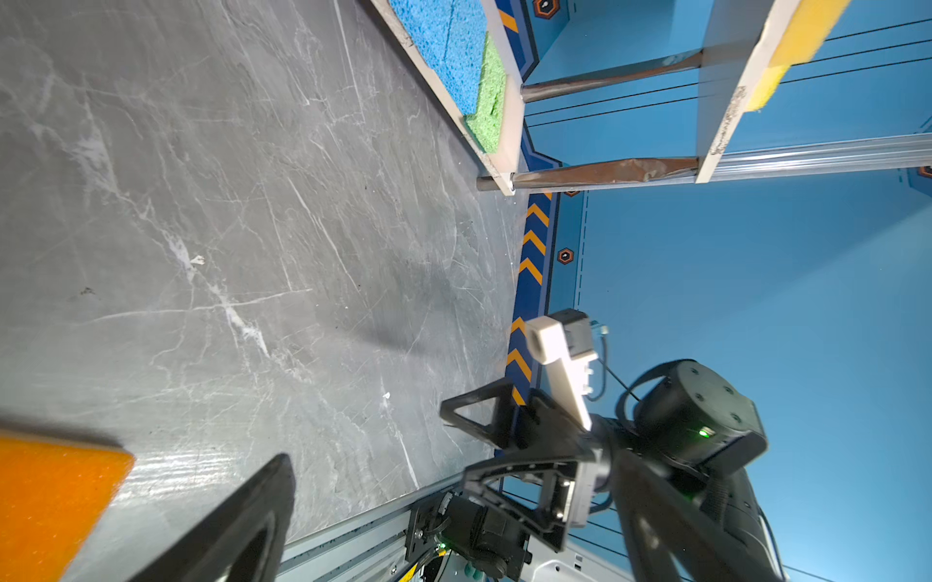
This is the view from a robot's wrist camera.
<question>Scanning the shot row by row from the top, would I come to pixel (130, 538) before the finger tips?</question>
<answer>No.</answer>
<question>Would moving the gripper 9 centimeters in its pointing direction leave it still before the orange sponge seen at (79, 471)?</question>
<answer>no</answer>
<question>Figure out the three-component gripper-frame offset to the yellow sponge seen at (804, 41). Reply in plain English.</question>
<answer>Estimate: 27.1 centimeters to the right, 13.2 centimeters up and 23.6 centimeters forward.</answer>
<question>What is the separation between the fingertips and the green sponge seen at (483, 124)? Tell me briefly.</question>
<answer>That's about 39.6 centimeters.</answer>
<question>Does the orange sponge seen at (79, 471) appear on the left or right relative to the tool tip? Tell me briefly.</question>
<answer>Left!</answer>
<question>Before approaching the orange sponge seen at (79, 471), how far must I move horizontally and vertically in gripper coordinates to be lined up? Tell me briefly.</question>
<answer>Move 18.3 centimeters to the left and 6.1 centimeters down.</answer>
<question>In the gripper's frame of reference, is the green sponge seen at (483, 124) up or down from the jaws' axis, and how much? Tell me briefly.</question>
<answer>It's 7.3 centimeters up.</answer>
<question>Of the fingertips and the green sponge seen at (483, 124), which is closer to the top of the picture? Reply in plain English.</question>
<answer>The green sponge seen at (483, 124) is nearer the top of the picture than the fingertips.</answer>
